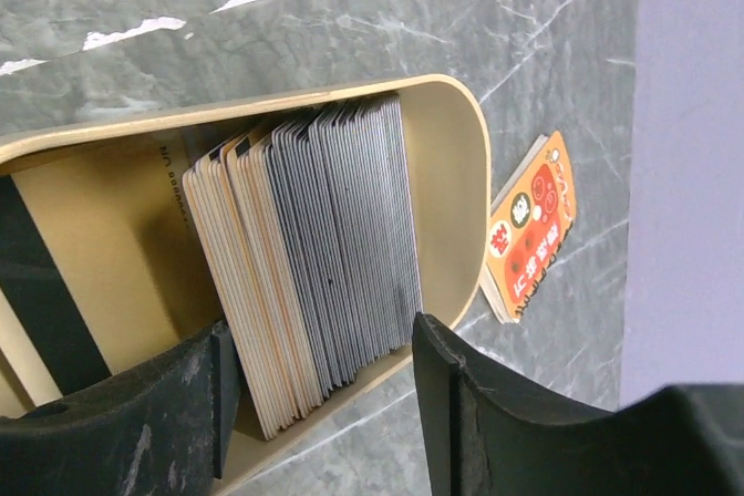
**What lateral offset do the fingertips have to make up to be aligned with the tan-orange card at pixel 536,213? Report lengths in centimeters.**
right 12.6

**What's the approach-axis offset to the tan-orange card at pixel 536,213 from the fingertips? Report lengths in centimeters. Number only.**
14.0

